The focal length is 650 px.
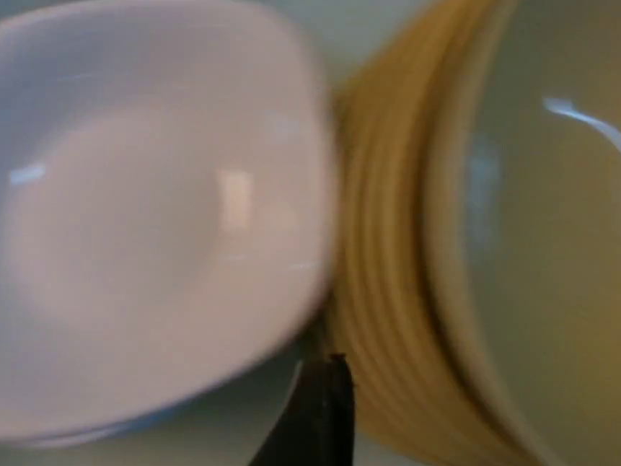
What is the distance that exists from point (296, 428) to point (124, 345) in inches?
5.27

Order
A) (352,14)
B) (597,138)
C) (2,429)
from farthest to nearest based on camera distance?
(352,14) > (597,138) > (2,429)

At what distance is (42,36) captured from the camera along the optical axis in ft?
0.641

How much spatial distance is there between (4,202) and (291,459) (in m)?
0.155

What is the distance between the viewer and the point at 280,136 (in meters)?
0.220

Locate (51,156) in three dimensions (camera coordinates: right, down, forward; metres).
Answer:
(-0.083, -0.025, 0.208)

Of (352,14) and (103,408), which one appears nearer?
(103,408)

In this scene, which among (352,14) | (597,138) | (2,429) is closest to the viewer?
(2,429)

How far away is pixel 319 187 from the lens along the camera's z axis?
0.216 metres

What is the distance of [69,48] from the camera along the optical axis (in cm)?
20.1

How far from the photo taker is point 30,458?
0.286 m

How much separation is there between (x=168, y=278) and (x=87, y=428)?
5.3 centimetres

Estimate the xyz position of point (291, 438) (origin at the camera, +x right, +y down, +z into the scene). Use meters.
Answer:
(-0.003, 0.028, 0.087)

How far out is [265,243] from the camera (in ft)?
0.719

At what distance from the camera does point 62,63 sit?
201 mm

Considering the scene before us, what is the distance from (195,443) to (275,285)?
5.07 inches

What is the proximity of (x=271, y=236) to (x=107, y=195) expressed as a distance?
5.6 centimetres

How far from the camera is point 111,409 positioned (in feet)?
0.648

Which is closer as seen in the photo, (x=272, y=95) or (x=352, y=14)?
(x=272, y=95)

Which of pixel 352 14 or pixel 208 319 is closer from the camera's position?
pixel 208 319

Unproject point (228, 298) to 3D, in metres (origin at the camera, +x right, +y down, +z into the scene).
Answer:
(-0.027, 0.022, 0.216)

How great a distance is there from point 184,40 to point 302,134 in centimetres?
4.9

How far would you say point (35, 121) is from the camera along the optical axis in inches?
8.02
